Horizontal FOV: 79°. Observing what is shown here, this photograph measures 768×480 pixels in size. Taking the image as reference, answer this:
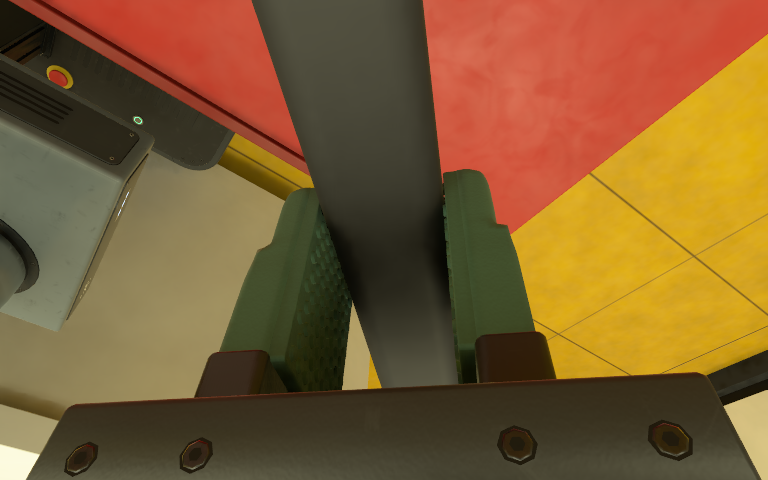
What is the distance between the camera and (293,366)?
8.7 centimetres

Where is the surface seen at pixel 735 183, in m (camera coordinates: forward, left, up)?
(1.325, -0.995, 0.160)

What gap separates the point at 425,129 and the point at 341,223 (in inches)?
1.20

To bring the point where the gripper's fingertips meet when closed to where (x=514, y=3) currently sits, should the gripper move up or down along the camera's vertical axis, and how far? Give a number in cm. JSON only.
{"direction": "up", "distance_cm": 16.9}

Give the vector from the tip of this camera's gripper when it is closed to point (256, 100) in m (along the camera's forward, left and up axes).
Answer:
(0.267, 0.111, 0.117)

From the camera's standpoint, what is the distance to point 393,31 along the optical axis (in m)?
0.080

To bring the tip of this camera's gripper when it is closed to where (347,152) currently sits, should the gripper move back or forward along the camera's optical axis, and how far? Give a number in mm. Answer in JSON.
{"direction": "back", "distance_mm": 35}

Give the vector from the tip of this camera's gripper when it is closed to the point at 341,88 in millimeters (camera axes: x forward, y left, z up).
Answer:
(-44, 11, 26)

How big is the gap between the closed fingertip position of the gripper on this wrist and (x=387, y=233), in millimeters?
20

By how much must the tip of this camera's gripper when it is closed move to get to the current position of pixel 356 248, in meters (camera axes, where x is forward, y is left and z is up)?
(-0.016, 0.010, -0.004)

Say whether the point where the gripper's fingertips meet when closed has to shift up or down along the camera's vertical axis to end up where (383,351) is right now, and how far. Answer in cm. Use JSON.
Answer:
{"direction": "down", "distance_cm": 3.7}

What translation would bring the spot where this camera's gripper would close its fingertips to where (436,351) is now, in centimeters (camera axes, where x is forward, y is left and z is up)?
(1.3, -1.3, -3.6)

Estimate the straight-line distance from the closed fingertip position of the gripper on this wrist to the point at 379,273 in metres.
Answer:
0.015

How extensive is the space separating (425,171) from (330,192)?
0.071 feet

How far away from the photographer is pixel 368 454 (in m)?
0.061

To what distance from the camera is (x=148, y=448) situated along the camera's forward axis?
0.067 m

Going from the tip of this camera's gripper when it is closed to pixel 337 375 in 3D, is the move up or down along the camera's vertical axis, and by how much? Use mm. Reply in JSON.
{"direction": "down", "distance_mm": 35}

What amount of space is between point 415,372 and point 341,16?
0.364 ft

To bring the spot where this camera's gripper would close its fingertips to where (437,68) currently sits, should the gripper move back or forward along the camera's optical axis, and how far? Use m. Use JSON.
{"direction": "forward", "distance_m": 0.242}

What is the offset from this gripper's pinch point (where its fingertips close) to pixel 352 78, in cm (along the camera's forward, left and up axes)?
(-4.6, 0.8, 2.8)
